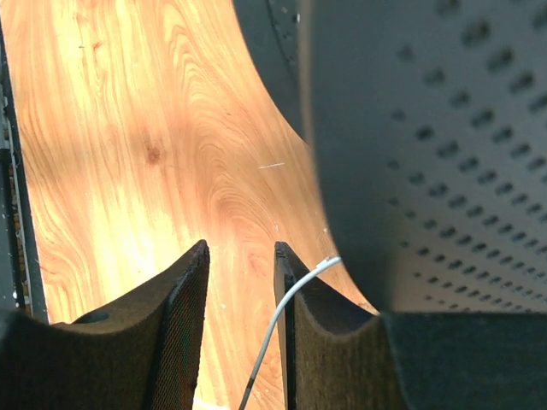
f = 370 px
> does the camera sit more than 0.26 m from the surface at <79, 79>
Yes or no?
yes
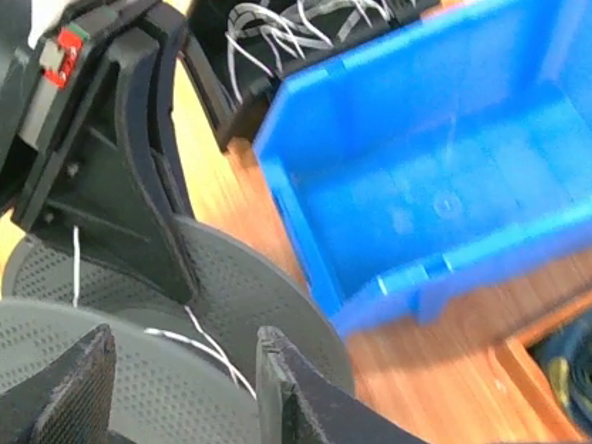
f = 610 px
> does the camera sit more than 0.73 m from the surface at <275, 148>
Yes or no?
no
